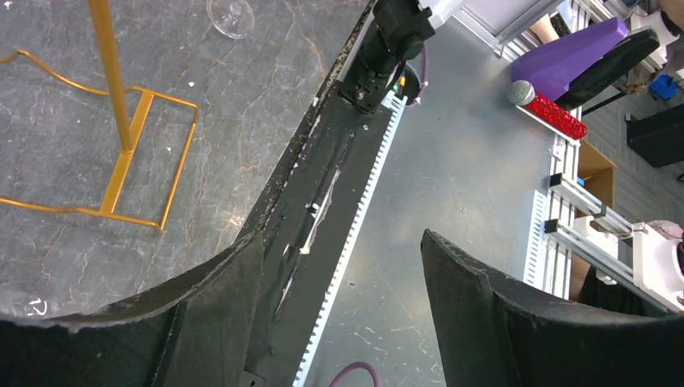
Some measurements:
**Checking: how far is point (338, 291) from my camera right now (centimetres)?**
Looks like 47.6 centimetres.

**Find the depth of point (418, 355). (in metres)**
The camera is 0.503 metres from point (418, 355).

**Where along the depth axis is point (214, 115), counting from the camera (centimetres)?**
The camera is 46.6 centimetres from point (214, 115).

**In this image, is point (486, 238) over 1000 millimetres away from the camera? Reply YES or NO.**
NO

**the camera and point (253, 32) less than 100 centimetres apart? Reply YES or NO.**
YES

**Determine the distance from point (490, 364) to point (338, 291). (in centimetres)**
It's about 40.9 centimetres.

